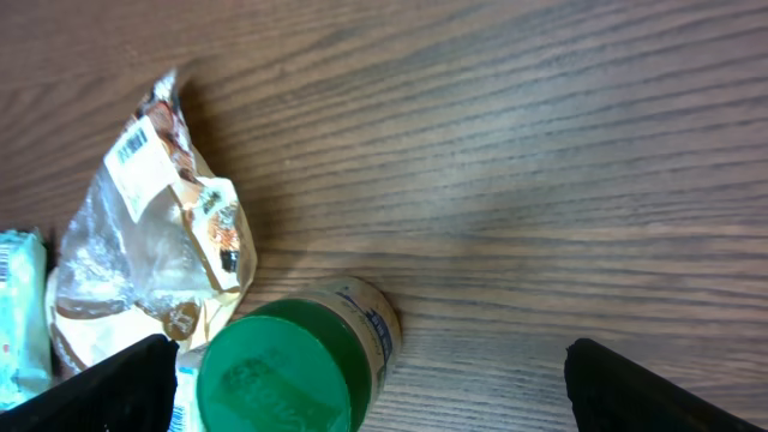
> Is the gripper's left side, from the camera's view, the side facing the teal packet at pixel (25, 343)? Answer in JSON.
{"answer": "yes"}
> To approach the green-lidded jar at pixel (300, 360) from the side away from the teal packet at pixel (25, 343), do I come in from the right or left, in the camera view? Answer in JSON.
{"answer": "right"}
